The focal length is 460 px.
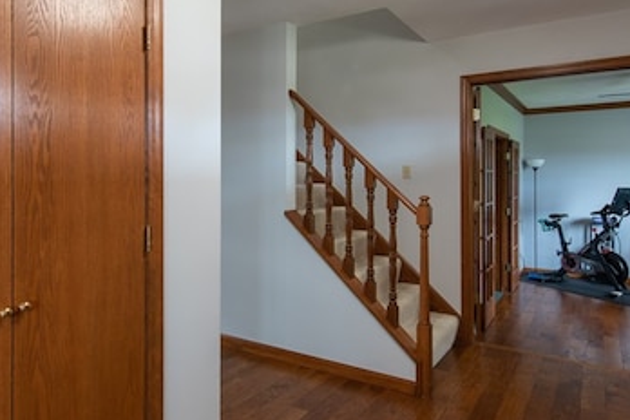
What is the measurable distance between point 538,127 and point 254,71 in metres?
4.92

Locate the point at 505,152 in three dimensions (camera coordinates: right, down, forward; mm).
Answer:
(2075, -643, 5048)

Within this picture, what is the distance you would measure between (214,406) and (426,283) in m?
1.43

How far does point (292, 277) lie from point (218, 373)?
1272mm

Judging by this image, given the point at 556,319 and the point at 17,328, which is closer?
the point at 17,328

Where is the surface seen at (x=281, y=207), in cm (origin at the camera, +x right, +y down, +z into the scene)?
(-24, -3, 329)

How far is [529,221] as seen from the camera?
267 inches

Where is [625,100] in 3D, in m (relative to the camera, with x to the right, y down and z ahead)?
(3.89, -1.40, 5.81)

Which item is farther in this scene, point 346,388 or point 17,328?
point 346,388

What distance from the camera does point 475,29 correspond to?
3.35 m

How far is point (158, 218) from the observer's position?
67.0 inches

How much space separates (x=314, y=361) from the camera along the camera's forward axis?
128 inches

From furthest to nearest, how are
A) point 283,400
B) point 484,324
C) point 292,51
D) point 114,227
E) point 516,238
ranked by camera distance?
point 516,238
point 484,324
point 292,51
point 283,400
point 114,227

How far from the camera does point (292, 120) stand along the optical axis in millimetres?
3293

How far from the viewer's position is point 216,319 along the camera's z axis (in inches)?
80.5

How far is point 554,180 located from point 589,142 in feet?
2.20

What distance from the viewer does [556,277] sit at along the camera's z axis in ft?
19.8

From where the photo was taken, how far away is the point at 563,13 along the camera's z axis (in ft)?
9.88

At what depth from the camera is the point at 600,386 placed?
3.02m

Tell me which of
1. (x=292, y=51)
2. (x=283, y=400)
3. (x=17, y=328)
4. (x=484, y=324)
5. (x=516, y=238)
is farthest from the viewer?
(x=516, y=238)

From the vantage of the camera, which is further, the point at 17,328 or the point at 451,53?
the point at 451,53

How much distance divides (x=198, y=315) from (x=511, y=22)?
9.40 feet

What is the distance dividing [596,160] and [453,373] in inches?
182
